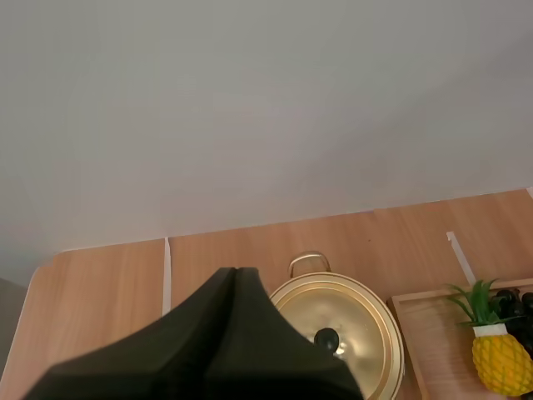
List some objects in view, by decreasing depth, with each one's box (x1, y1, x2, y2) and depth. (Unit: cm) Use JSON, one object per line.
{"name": "wooden tray", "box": [387, 278, 533, 400], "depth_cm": 41.8}
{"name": "gold metal pot", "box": [271, 252, 404, 400], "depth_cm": 38.8}
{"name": "yellow toy pineapple", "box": [449, 280, 533, 397], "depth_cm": 35.6}

